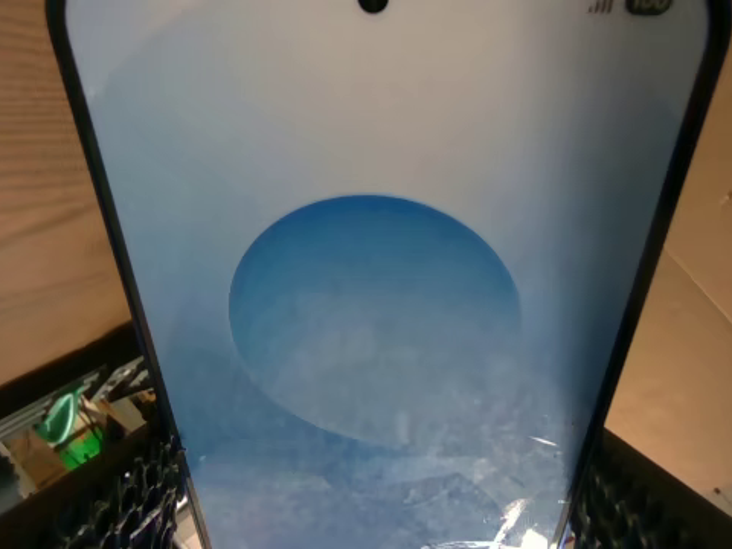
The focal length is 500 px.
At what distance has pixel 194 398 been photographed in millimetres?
84

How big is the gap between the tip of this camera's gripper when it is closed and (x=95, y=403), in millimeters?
404

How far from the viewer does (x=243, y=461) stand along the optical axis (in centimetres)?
9.0

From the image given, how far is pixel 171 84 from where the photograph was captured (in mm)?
61

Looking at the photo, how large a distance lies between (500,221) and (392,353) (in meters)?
0.026

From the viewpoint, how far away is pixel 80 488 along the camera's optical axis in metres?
0.067

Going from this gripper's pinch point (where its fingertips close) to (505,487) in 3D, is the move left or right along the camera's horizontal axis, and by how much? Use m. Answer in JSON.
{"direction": "right", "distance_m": 0.023}

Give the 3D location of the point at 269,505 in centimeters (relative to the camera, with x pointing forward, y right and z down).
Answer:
(9.5, -1.9, 4.4)

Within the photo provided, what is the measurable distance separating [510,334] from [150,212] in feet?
0.180

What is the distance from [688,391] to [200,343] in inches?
38.97

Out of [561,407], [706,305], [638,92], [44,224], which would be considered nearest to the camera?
[638,92]

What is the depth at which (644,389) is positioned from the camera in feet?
2.888

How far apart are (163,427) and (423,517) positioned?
0.167 feet

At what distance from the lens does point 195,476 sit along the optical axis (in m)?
0.093

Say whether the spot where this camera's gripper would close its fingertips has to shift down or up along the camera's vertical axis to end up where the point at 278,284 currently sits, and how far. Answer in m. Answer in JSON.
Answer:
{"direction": "up", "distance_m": 0.032}

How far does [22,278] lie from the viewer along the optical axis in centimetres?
24.6

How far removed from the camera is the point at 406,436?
8.5cm

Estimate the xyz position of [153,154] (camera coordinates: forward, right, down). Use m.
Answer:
(0.066, -0.028, -0.016)

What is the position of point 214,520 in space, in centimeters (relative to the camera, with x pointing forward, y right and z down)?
(9.9, -3.0, 4.9)

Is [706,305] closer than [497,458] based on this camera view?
No

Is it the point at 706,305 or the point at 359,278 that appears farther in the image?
the point at 706,305

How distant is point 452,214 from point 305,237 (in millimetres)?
20

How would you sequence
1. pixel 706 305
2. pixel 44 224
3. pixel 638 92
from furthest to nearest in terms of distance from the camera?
pixel 706 305 > pixel 44 224 > pixel 638 92

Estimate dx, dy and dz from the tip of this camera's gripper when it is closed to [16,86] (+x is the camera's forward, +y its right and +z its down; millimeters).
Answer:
(56, -107, -91)

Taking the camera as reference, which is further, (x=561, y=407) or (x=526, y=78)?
(x=561, y=407)

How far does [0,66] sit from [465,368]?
0.155 m

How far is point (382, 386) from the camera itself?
0.080 metres
